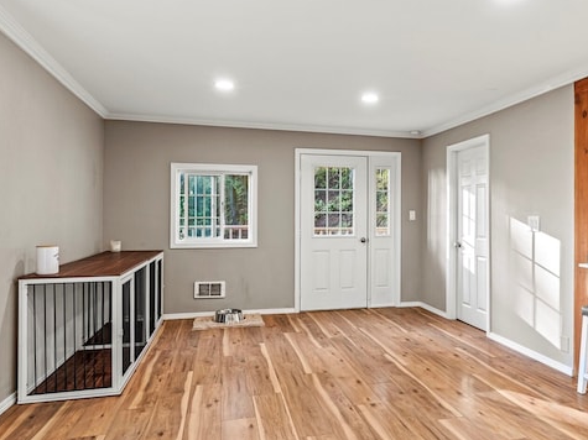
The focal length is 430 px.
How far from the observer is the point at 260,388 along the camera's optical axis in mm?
3137

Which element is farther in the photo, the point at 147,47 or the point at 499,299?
the point at 499,299

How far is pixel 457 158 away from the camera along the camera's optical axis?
5235 millimetres

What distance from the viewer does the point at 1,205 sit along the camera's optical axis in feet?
9.31

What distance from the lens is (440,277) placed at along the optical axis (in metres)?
5.48

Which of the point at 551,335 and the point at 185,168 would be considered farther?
the point at 185,168

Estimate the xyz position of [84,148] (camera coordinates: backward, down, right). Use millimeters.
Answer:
(-4534, -700, -2061)

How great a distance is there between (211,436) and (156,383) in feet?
3.28

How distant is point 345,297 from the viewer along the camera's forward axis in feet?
19.1

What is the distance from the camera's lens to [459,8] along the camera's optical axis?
2.43 metres

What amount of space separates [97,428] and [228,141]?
3.66m

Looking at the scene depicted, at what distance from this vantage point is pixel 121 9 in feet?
8.66

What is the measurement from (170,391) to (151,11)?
2.48 metres

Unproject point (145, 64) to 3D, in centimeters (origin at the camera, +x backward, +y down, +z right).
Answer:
(-355, -121, -115)

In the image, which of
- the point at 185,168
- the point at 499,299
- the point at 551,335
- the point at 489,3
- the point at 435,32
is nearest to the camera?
the point at 489,3

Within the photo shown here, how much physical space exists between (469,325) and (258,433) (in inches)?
129

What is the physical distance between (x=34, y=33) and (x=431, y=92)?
315 cm

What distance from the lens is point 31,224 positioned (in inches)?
128

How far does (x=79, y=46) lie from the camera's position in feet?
10.6

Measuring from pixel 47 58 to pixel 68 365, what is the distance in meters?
2.43

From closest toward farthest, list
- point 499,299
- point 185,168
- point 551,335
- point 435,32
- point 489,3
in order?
1. point 489,3
2. point 435,32
3. point 551,335
4. point 499,299
5. point 185,168

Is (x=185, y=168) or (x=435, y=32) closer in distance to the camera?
(x=435, y=32)

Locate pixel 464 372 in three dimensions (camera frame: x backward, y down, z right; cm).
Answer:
(-334, 123, 138)
